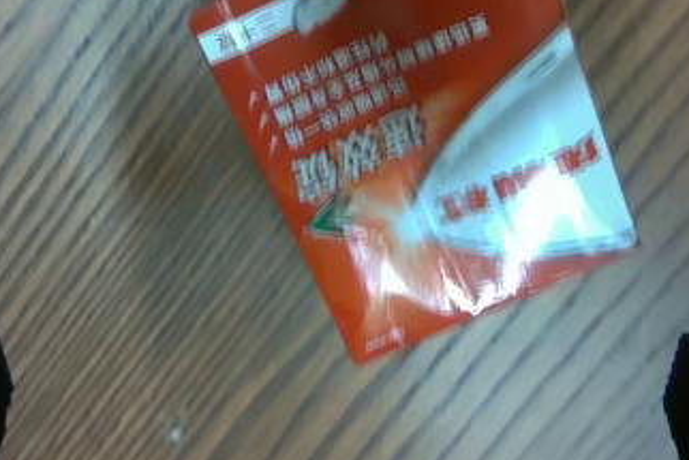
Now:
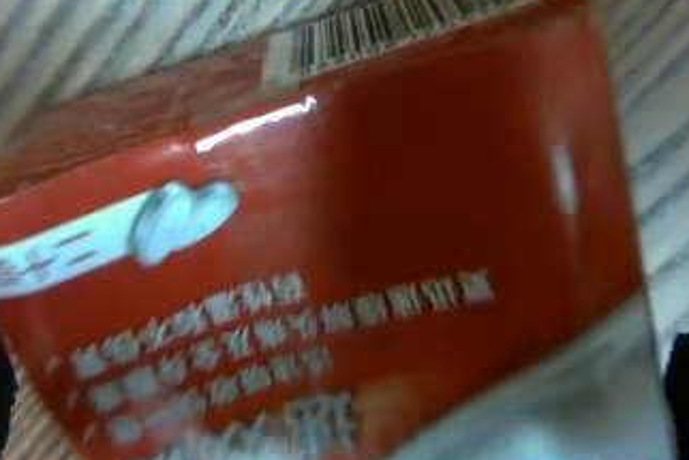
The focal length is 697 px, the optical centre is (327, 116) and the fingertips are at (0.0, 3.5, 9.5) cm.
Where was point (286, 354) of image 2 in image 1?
[379, 83]
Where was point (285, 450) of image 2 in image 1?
[383, 149]
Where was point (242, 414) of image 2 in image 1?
[357, 126]
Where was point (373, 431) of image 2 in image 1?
[432, 131]
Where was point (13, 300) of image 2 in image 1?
[231, 59]
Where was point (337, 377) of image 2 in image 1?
[408, 96]
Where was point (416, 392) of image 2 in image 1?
[452, 100]
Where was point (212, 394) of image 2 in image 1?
[340, 113]
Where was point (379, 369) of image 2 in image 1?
[431, 87]
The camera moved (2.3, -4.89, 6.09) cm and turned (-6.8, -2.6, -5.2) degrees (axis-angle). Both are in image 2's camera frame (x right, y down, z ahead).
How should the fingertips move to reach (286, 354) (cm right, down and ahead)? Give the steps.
In image 1: (379, 83)
Lens distortion: small
Without the rotation = (379, 83) rotated by (6.8, 2.6, 5.2) degrees = (418, 5)
Disparity in y = 5 - 354 = -349 px
Pixels from centre = 5 - 116 = -111 px
Depth = (focal length × move down - pixels from centre × move ahead) / disparity = (697 × (-4.89) - (-111) × 6.09) / (-349) = (-3408.33 - (-675.99)) / (-349) = -2732.34 / (-349) = 7.8 cm
Right of the camera = (x - centre x) × depth / focal length = (286 - 327) × 7.8 / 697 = -0.5 cm
Down from the camera = (y - centre y) × depth / focal length = (354 - 116) × 7.8 / 697 = 2.7 cm
Offset = (right, down, depth) - fingertips = (-0.5, 2.7, 7.8) - (0.0, 3.5, 9.5) = (-0.5, -0.8, -1.7) cm
Between the fingers? maybe
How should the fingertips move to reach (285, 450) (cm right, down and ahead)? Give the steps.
In image 1: (383, 149)
Lens distortion: small
Without the rotation = (383, 149) rotated by (6.8, 2.6, 5.2) degrees = (416, 73)
Disparity in y = 73 - 450 = -377 px
Pixels from centre = 73 - 116 = -43 px
Depth = (focal length × move down - pixels from centre × move ahead) / disparity = (697 × (-4.89) - (-43) × 6.09) / (-377) = (-3408.33 - (-261.87)) / (-377) = -3146.46 / (-377) = 8.3 cm
Right of the camera = (x - centre x) × depth / focal length = (285 - 327) × 8.3 / 697 = -0.5 cm
Down from the camera = (y - centre y) × depth / focal length = (450 - 116) × 8.3 / 697 = 4.0 cm
Offset = (right, down, depth) - fingertips = (-0.5, 4.0, 8.3) - (0.0, 3.5, 9.5) = (-0.5, 0.5, -1.2) cm
Between the fingers? yes
